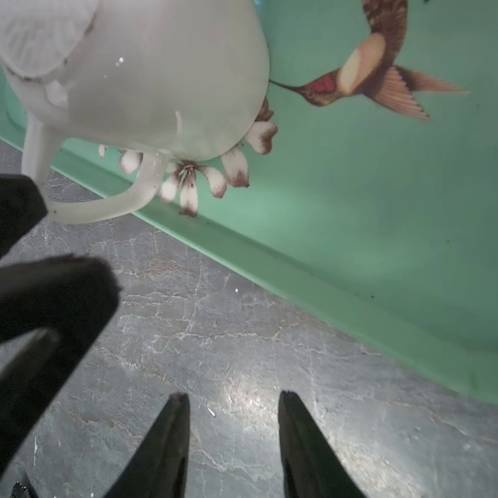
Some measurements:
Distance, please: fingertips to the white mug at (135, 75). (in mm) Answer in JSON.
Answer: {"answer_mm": 106}
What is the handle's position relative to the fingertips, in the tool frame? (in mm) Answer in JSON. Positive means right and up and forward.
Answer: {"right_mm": -72, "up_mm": 75, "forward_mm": 46}
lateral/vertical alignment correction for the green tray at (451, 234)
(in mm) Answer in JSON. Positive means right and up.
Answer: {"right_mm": 86, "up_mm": 43}
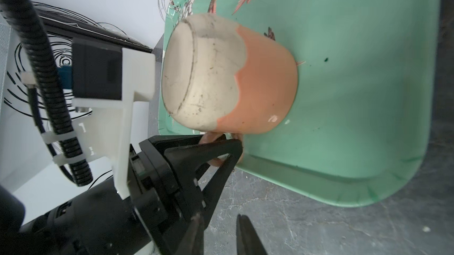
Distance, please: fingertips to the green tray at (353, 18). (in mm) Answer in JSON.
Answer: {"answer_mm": 155}
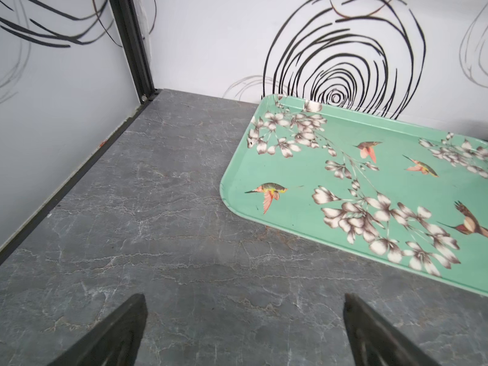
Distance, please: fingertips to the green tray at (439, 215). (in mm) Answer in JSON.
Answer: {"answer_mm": 321}
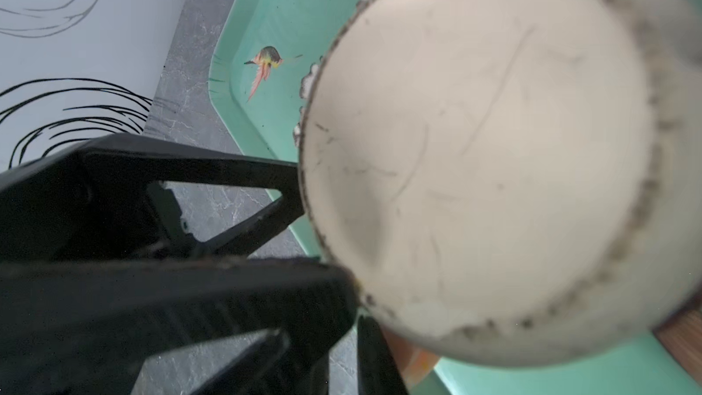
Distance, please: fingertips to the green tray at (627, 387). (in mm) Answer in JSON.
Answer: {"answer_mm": 99}
